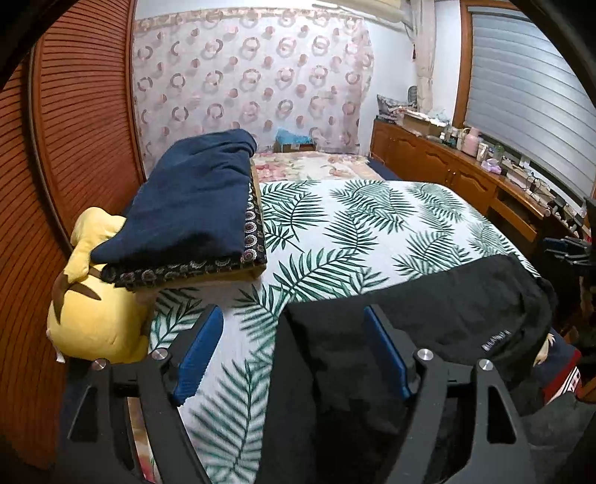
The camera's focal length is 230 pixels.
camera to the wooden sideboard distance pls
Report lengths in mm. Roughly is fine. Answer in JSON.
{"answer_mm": 1135}
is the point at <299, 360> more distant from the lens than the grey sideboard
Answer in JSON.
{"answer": null}
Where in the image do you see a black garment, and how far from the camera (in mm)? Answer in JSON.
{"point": [440, 309], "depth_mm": 209}
